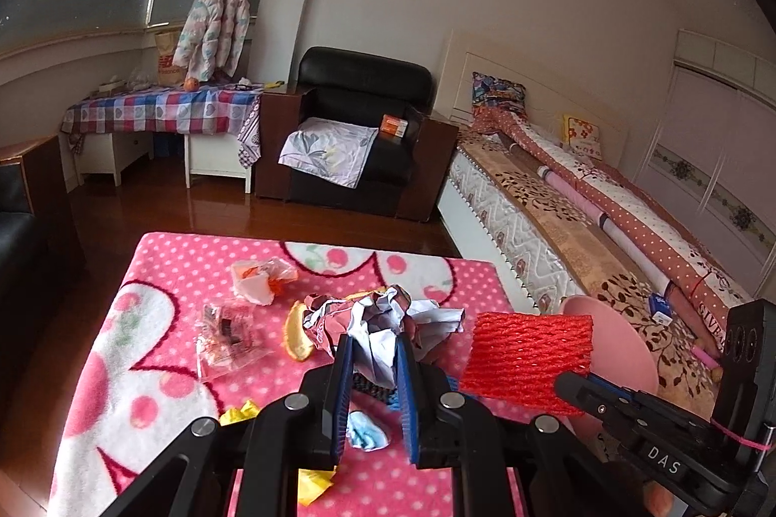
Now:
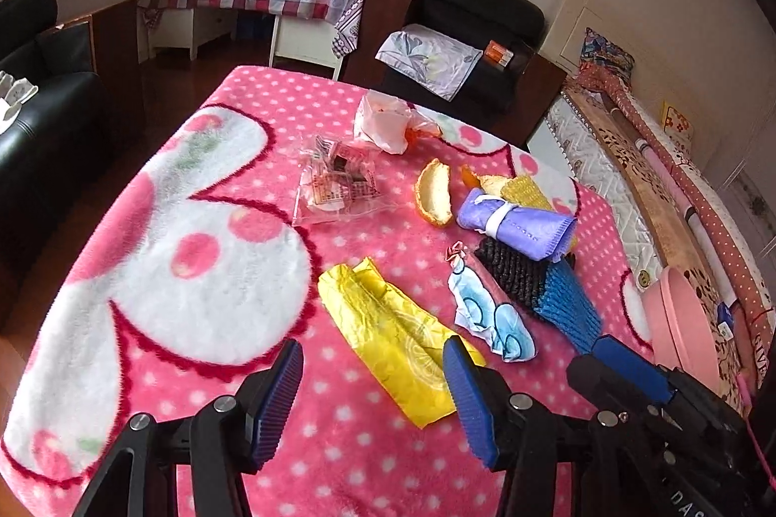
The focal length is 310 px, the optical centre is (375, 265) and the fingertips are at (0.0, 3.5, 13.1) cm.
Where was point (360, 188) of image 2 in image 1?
[238, 347]
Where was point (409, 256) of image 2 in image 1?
[285, 387]
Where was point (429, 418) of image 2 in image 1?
[310, 499]
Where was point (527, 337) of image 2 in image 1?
[379, 432]
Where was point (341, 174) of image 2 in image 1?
[223, 339]
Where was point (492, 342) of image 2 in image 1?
[351, 440]
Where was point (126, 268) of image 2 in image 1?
[101, 425]
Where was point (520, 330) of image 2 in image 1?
[371, 429]
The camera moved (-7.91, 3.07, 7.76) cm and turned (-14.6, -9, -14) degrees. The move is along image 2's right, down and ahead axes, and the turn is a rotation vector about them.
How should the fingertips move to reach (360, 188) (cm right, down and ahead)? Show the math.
In image 1: (238, 347)
Lens distortion: too large to triangulate
Estimated depth ≈ 21.7 cm
Right of the camera ≈ -1.1 cm
Down from the camera ≈ -5.6 cm
From the fingertips = (right, down, depth) - fingertips = (-1.1, -5.6, 21.7) - (0.0, 3.5, 13.1) = (-1.1, -9.1, 8.6) cm
Would the fingertips close on that exact spot? no
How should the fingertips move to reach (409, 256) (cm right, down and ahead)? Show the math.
In image 1: (285, 387)
Lens distortion: too large to triangulate
Estimated depth ≈ 21.1 cm
Right of the camera = (x - centre x) · depth / focal length = (409 - 375) · 21.1 / 310 = 2.3 cm
Down from the camera = (y - centre y) · depth / focal length = (256 - 265) · 21.1 / 310 = -0.6 cm
From the fingertips = (right, down, depth) - fingertips = (2.3, -0.6, 21.1) - (0.0, 3.5, 13.1) = (2.3, -4.1, 8.0) cm
Would the fingertips close on that exact spot? no
